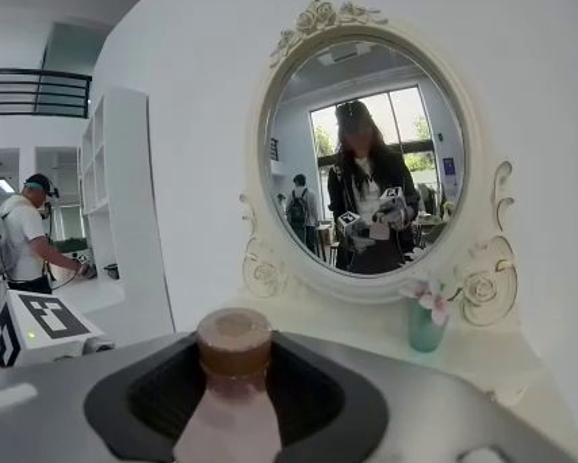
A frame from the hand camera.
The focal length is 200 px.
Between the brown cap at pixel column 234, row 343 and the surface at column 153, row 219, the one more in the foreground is the brown cap at pixel column 234, row 343.
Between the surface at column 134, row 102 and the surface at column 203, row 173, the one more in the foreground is the surface at column 203, row 173.
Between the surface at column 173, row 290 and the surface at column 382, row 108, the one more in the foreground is the surface at column 382, row 108.
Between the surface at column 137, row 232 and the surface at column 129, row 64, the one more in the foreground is the surface at column 137, row 232.
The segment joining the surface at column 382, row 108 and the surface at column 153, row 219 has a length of 1063 mm.
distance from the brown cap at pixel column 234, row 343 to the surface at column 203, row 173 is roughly 693 mm
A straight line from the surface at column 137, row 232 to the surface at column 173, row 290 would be 356 mm long.
